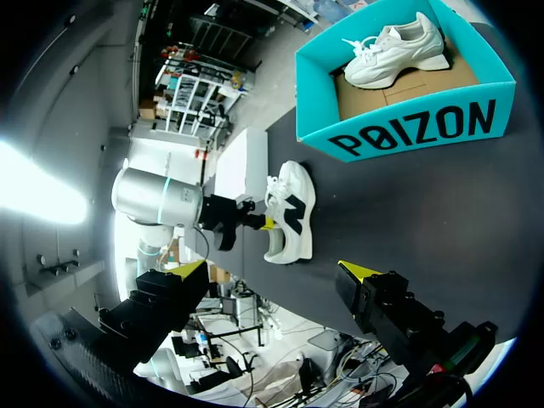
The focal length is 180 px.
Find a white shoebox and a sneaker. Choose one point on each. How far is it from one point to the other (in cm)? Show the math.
White shoebox: at (242, 165), depth ≈ 66.2 cm
Sneaker: at (290, 200), depth ≈ 46.9 cm
Offset across the image ≈ 20.6 cm
Depth offset = 66.2 − 46.9 = 19.3 cm
Distance = √(offset across the image² + depth offset²) = √(20.6² + 19.3²) = 28.2 cm
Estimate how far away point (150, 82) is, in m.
3.20
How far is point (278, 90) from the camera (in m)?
2.21
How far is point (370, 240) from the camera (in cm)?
33.3
